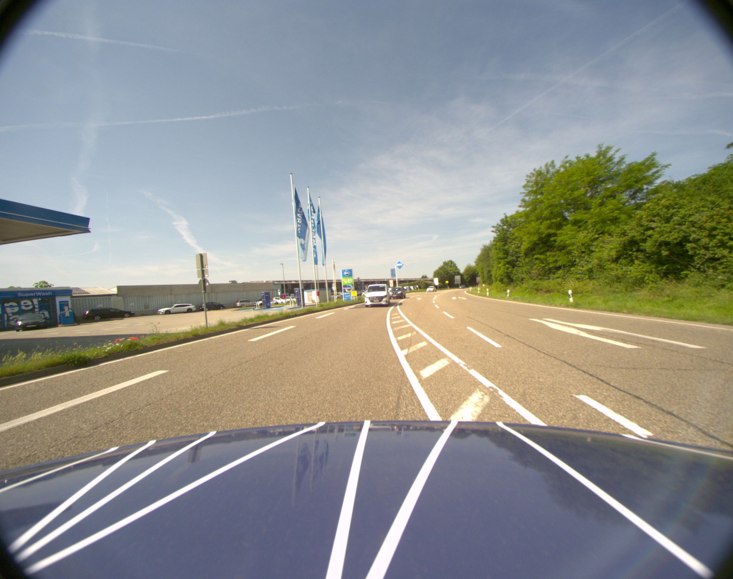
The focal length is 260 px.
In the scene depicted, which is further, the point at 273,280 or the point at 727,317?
the point at 273,280

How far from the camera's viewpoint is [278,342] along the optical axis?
27.6 ft

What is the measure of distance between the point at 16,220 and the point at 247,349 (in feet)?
35.0

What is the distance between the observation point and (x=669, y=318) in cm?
993

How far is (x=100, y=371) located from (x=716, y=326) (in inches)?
684

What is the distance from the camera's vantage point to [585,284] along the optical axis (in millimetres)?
19271

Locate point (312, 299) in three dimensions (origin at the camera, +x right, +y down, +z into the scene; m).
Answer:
(-8.08, 1.02, 37.48)

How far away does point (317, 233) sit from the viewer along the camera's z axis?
79.6 ft

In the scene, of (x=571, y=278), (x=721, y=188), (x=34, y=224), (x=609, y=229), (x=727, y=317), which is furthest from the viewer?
(x=571, y=278)

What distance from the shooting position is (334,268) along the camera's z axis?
26183 mm

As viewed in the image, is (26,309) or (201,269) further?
(26,309)

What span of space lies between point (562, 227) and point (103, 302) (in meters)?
54.8

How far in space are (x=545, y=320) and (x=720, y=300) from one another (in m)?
6.56

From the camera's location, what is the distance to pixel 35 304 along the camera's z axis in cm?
2507

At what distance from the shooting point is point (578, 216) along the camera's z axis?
20.7 metres

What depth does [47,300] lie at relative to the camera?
2621cm

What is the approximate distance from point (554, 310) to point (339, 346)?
13781 millimetres

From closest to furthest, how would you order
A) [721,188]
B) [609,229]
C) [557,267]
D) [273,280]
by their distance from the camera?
[721,188]
[609,229]
[557,267]
[273,280]

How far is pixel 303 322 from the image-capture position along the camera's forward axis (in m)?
13.5

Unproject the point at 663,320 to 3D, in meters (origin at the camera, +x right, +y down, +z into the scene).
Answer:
(11.26, 1.08, 9.81)

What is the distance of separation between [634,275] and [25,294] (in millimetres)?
49044

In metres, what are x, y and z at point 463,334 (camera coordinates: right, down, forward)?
(3.24, 1.43, 8.77)

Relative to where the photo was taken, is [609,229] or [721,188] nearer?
[721,188]
